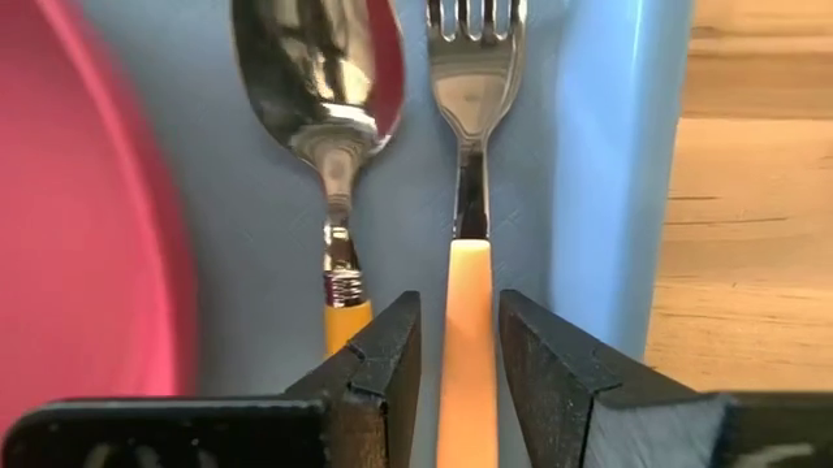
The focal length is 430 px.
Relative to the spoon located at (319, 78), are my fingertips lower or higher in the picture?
The fingertips are lower in the picture.

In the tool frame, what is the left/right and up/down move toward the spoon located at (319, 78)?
You point straight at the spoon located at (319, 78) after moving 35 millimetres left and 55 millimetres up.

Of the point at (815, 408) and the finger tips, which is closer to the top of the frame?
The finger tips are nearer the top of the frame than the point at (815, 408).

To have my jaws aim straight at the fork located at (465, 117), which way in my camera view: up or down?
For the fingers to point right at the fork located at (465, 117), the wrist-cam view says move up.

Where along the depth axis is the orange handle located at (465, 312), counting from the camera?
The orange handle located at (465, 312) is at a depth of 108 millimetres.

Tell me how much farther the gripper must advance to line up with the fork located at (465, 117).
Looking down the gripper's axis, the fingertips are behind the fork located at (465, 117) by 11 millimetres.

